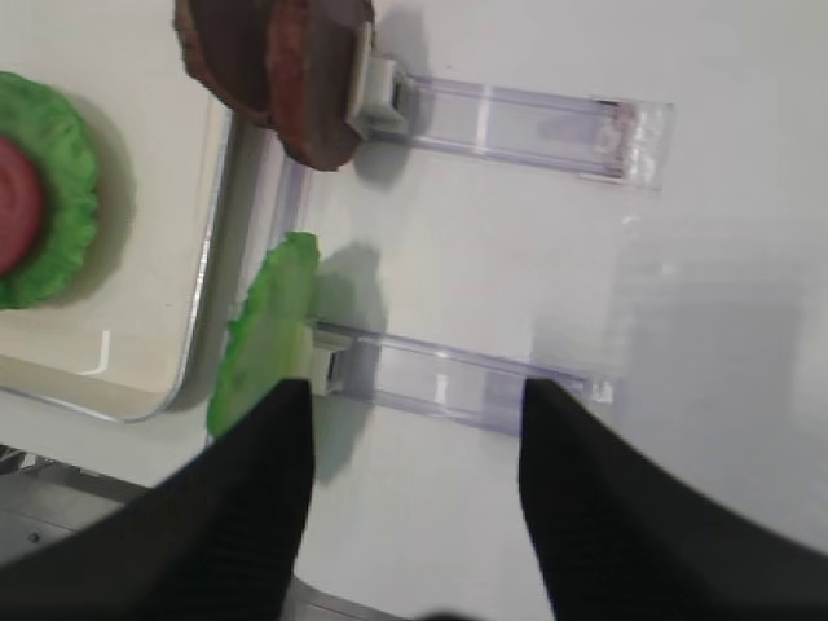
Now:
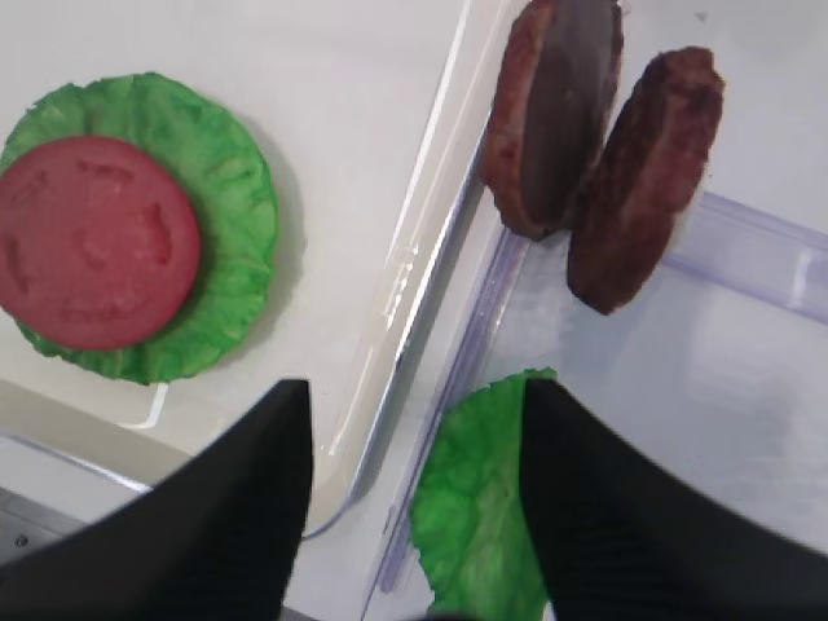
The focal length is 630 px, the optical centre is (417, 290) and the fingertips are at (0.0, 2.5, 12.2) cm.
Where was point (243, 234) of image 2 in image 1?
[72, 178]
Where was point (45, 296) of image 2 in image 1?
out of view
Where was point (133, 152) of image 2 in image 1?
out of view
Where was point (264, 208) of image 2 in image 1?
[85, 154]
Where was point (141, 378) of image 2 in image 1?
[11, 305]
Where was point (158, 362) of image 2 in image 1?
[24, 292]
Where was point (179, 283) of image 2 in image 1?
[24, 223]
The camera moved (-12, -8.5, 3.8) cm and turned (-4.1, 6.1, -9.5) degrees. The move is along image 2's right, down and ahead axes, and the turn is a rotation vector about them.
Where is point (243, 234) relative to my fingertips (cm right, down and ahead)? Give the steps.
Same point in image 1: (72, 178)
Lens distortion: small
With the camera's turn undone = (72, 178) rotated by (4.1, -6.1, 9.5) degrees = (1, 55)
Shift in x = 1 - 243 = -242 px
Pixels from centre = 1 - 417 = -416 px
Depth = (focal length · move right - pixels from centre · move ahead) / shift = (630 · (-12) - (-416) · 3.8) / (-242) = (-7560 - (-1580.8)) / (-242) = -5979.2 / (-242) = 24.7 cm
Right of the camera = (x - centre x) · depth / focal length = (243 - 417) · 24.7 / 630 = -6.8 cm
Down from the camera = (y - centre y) · depth / focal length = (234 - 290) · 24.7 / 630 = -2.2 cm
Offset = (right, down, depth) - fingertips = (-6.8, -2.2, 24.7) - (0.0, 2.5, 12.2) = (-6.8, -4.7, 12.5) cm
Would closing now pinch that exact spot? no
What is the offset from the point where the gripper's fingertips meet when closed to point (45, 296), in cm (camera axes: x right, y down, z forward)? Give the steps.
Same point in image 1: out of view, so can't triangulate
Depth by eye ≈ 24.3 cm
Right of the camera ≈ -14.2 cm
Down from the camera ≈ 0.3 cm
Offset = (right, down, depth) - fingertips = (-14.2, 0.3, 24.3) - (0.0, 2.5, 12.2) = (-14.2, -2.2, 12.1) cm
Would closing now pinch that exact spot? no
